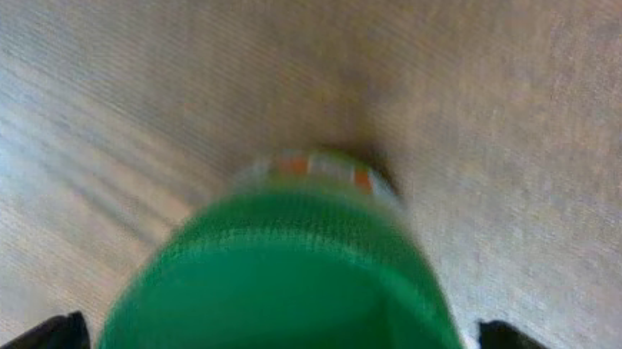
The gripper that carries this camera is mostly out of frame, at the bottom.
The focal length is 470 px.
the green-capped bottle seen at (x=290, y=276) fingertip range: 0.029 metres
